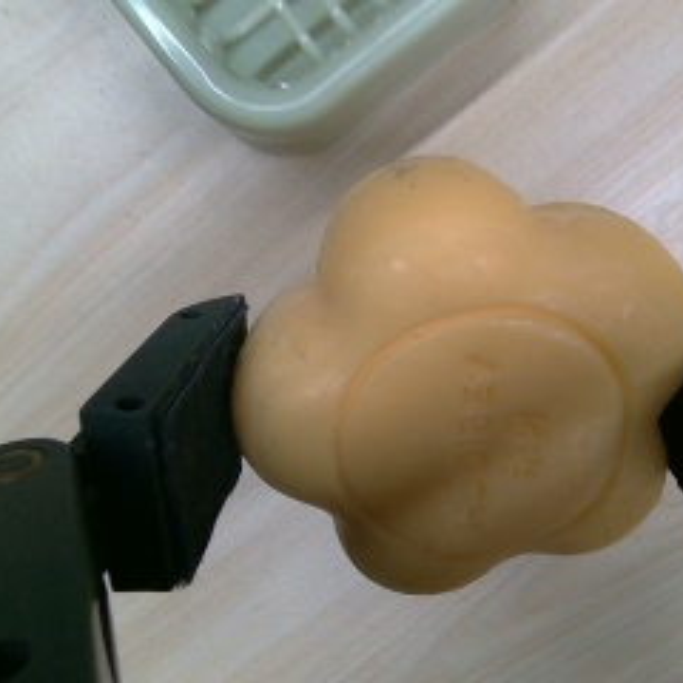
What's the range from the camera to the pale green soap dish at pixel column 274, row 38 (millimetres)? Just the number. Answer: 143
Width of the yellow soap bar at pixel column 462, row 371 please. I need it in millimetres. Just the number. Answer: 63
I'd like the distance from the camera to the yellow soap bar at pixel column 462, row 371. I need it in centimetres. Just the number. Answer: 7.5
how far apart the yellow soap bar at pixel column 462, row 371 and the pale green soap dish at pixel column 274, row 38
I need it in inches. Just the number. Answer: 4.2
